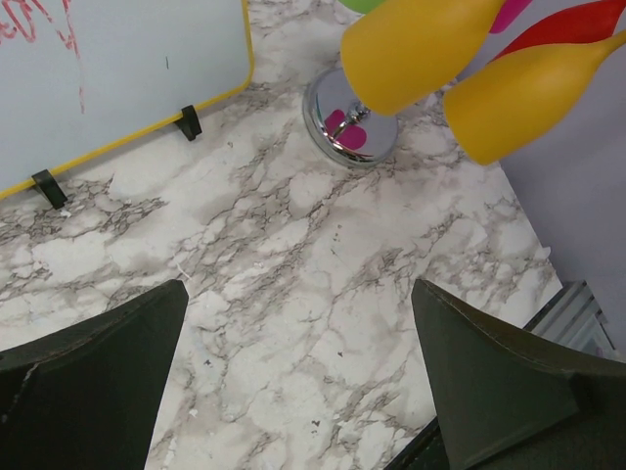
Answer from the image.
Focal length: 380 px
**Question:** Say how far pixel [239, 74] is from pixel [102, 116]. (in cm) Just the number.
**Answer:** 15.8

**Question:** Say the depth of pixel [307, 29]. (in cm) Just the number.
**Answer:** 55.0

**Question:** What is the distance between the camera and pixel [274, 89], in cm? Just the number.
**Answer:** 49.9

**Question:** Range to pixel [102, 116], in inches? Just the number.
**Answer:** 13.6

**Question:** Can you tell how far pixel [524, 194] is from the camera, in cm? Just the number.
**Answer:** 70.8

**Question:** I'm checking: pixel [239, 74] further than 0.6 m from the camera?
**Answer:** no

